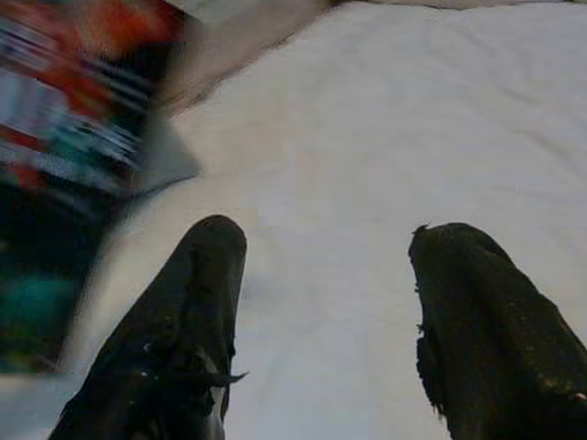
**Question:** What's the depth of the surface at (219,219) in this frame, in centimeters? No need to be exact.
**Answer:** About 11 centimeters.

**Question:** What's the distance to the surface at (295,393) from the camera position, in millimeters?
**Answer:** About 285 millimeters.

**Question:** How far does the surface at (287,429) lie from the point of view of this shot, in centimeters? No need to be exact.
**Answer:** About 27 centimeters.

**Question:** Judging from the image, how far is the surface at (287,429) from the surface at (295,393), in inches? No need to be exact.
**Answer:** About 1 inch.

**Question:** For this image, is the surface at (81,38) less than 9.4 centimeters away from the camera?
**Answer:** No.

